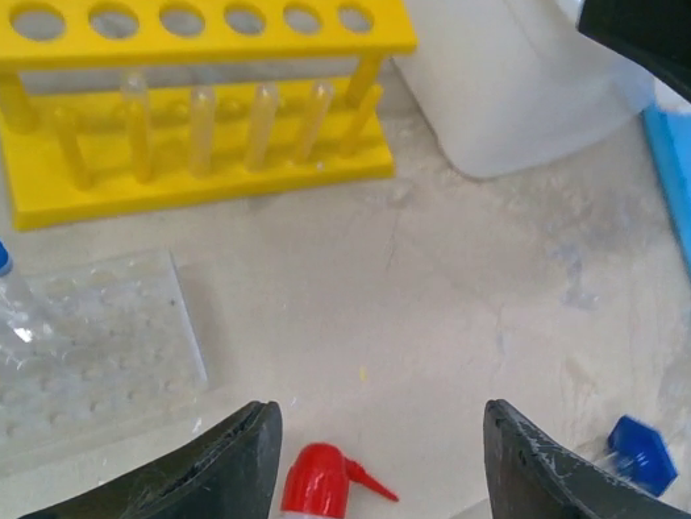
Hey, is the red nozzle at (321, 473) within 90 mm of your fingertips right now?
no
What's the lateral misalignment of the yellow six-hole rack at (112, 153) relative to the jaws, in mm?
166 mm left
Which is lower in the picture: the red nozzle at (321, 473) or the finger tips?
the red nozzle at (321, 473)
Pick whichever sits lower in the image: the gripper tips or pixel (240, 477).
pixel (240, 477)
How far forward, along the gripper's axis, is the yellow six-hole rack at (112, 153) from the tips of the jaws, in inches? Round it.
8 in
